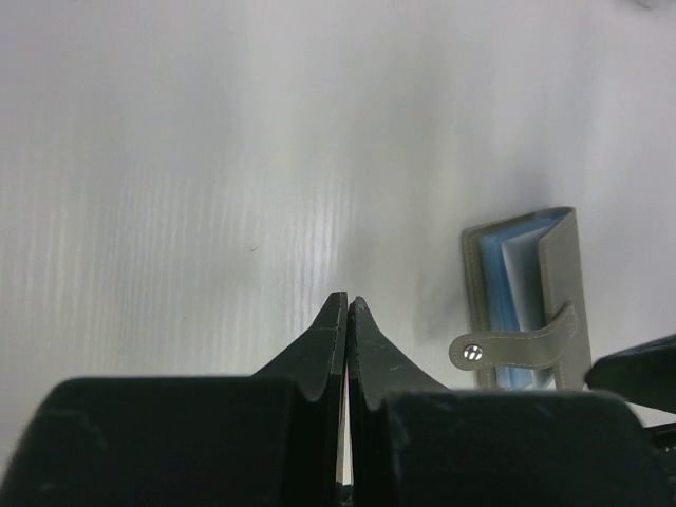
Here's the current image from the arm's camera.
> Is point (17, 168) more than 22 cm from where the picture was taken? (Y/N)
N
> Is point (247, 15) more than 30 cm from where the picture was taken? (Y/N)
N
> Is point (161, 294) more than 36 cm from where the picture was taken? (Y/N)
N
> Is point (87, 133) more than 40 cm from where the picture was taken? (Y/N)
N
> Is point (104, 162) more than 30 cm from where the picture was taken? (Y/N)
N
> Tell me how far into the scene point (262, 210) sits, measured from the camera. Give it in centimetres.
19.0 cm from the camera.
